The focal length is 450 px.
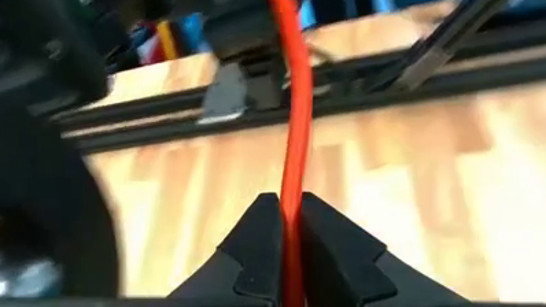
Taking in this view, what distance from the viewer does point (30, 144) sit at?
0.289ft

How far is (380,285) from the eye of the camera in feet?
0.21

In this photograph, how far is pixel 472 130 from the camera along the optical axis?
0.42 metres

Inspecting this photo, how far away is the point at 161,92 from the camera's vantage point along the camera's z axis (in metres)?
0.60

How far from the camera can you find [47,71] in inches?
4.29

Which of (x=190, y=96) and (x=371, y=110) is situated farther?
(x=190, y=96)

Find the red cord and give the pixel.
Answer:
(299, 93)

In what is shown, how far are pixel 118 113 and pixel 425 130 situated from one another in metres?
0.38

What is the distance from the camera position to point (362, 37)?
0.57 meters

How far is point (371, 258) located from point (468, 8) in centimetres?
38.6

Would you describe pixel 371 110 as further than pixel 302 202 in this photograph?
Yes

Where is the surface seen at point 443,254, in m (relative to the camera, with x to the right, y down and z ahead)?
(0.129, 0.077, 0.349)

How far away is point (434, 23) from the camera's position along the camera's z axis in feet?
1.78

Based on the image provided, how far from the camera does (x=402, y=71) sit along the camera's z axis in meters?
0.45

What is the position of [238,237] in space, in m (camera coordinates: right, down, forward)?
(-0.006, 0.015, 0.080)

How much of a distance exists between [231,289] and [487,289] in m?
0.31

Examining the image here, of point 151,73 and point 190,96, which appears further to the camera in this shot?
point 151,73

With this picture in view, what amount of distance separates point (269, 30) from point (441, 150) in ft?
1.12
